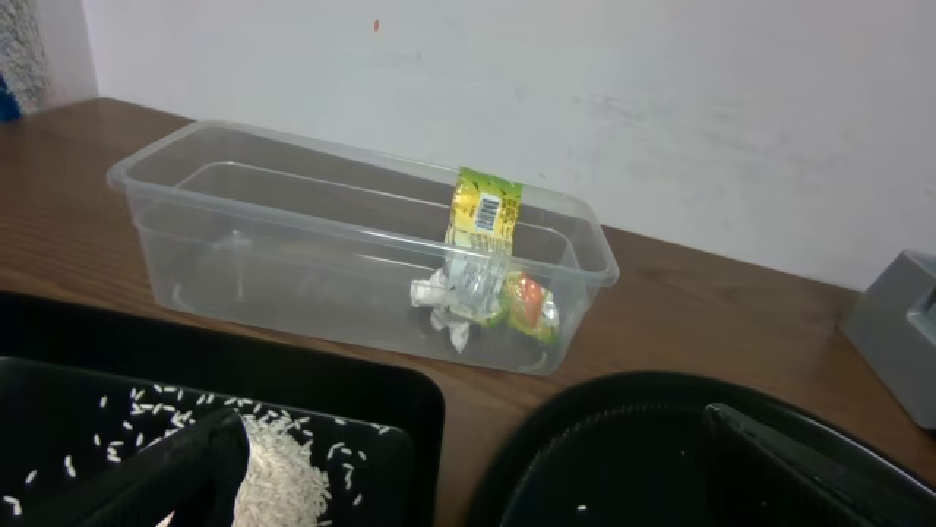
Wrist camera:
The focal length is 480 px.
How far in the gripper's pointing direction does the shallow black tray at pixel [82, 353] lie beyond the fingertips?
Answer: 146mm.
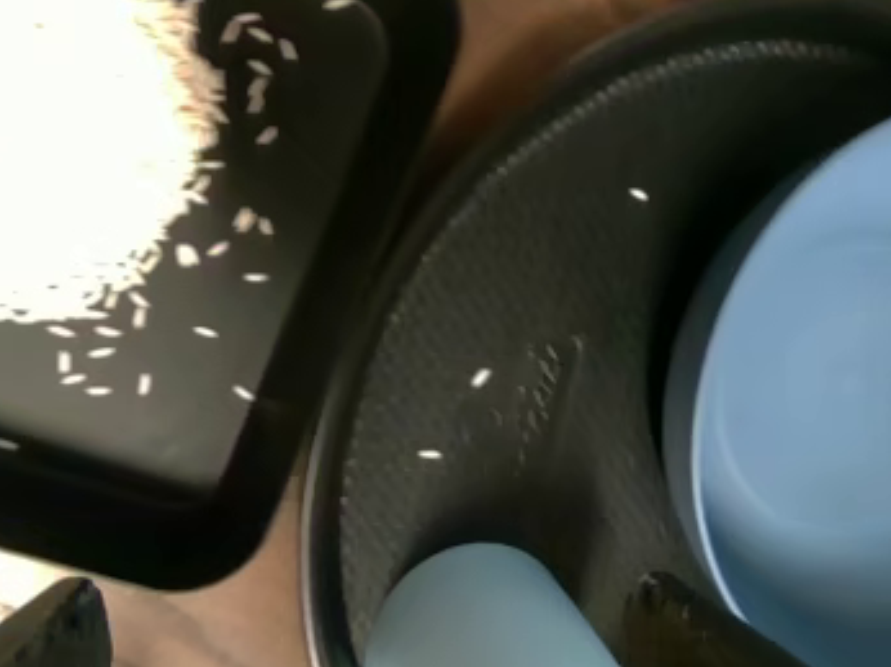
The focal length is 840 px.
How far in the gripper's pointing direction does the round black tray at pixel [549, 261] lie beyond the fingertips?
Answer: 188mm.
